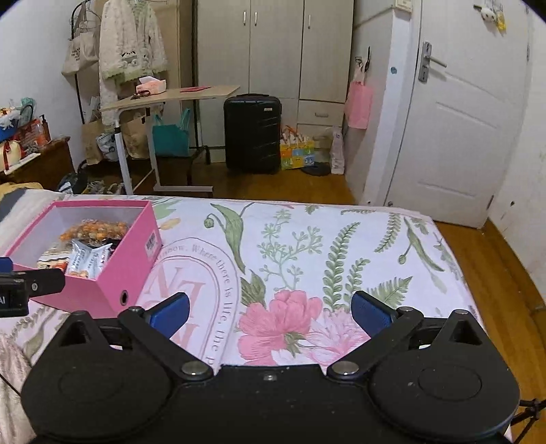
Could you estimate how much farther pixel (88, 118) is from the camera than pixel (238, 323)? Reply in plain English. It's 1.09 m deeper.
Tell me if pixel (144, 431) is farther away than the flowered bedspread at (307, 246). No
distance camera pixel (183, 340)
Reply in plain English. Estimated at 0.35 m.
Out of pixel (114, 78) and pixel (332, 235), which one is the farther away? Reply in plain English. That's pixel (114, 78).
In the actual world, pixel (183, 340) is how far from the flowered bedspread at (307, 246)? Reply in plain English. Somewhere around 0.30 m.
